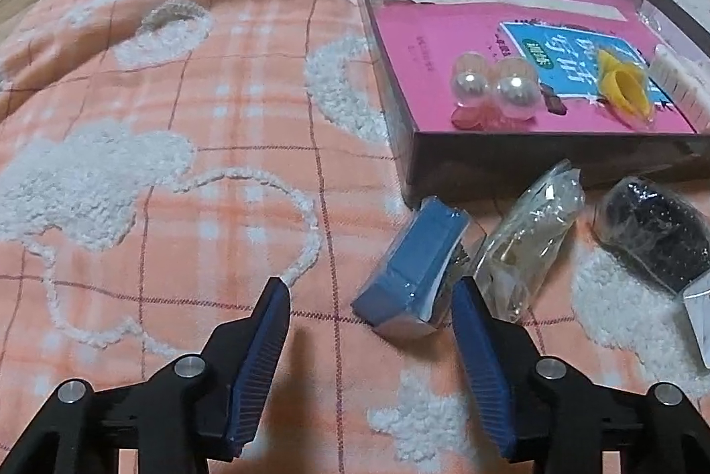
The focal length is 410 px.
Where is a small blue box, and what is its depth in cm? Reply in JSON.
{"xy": [416, 266], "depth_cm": 12.5}
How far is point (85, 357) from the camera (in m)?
0.12
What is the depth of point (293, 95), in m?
0.22
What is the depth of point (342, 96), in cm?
21.7
